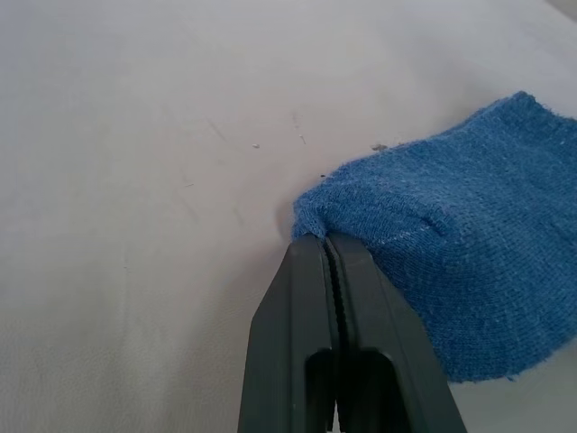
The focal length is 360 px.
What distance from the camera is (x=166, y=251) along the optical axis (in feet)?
0.32

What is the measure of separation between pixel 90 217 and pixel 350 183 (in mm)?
75

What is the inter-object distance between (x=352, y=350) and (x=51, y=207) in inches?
3.51

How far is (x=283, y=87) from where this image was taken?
0.495 feet

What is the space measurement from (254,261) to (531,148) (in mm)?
126

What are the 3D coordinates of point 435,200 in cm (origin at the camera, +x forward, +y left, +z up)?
(10.0, -4.2, 0.5)

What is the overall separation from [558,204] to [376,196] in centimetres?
7.3

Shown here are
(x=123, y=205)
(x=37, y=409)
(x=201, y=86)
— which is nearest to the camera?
(x=37, y=409)

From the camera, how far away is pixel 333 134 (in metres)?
0.14

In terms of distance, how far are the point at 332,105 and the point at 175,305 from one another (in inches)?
4.05

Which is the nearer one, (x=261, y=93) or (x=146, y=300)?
(x=146, y=300)

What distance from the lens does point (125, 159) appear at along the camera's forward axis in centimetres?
11.1

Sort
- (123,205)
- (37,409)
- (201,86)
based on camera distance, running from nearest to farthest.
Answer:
(37,409) < (123,205) < (201,86)

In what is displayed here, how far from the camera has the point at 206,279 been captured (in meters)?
0.10

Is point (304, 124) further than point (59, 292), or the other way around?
point (304, 124)

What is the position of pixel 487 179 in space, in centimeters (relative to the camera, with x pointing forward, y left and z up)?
(12.3, -7.0, 1.3)

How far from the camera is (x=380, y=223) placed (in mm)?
97

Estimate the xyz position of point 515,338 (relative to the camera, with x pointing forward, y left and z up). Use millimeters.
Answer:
(88, -57, -31)

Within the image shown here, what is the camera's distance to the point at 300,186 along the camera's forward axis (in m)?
0.11

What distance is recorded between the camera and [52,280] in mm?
87

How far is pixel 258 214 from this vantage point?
106 mm

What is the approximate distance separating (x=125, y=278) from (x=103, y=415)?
0.104ft
